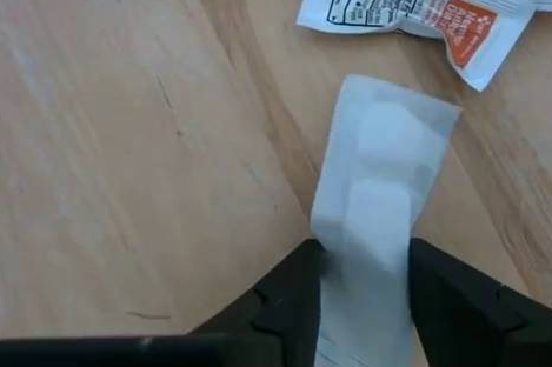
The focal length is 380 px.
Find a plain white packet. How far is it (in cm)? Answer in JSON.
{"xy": [393, 122], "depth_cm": 9.1}
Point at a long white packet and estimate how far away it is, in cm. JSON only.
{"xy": [432, 4], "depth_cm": 9.0}
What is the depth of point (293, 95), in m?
0.090
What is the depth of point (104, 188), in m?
0.091
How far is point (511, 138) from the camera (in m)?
0.090
